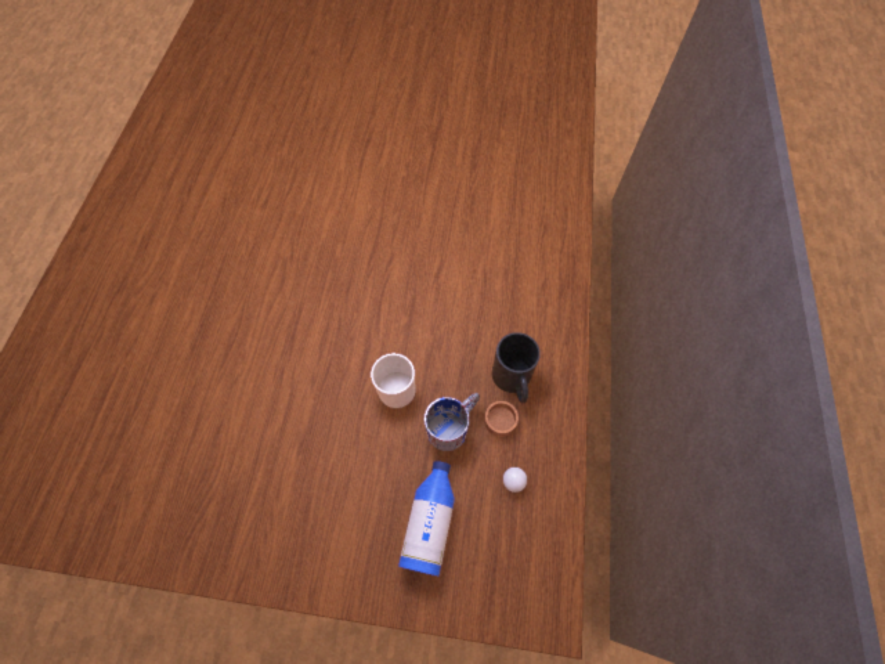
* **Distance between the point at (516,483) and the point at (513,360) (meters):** 0.233
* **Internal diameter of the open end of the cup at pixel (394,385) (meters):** 0.068
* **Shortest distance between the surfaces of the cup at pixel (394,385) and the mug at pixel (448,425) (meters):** 0.048
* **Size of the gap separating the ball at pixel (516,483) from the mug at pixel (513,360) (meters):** 0.108
